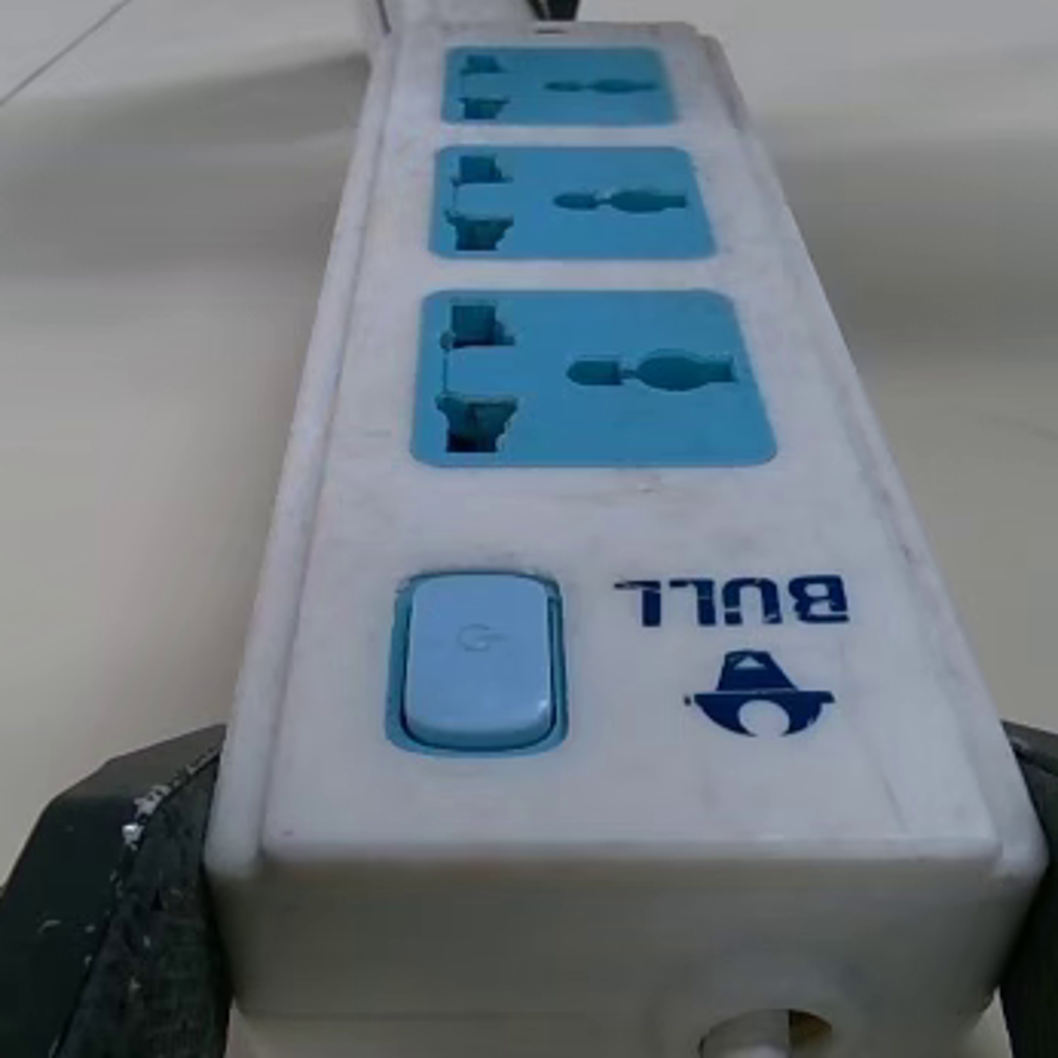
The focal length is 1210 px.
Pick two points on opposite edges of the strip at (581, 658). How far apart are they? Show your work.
Physical span ≈ 5.5 cm
Endpoints: (254, 607), (994, 723)
Span in pixels = √((994 − 254)² + (723 − 607)²) = 749 px
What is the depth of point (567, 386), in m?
0.116
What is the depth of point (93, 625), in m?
0.150
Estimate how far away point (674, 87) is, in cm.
17.7
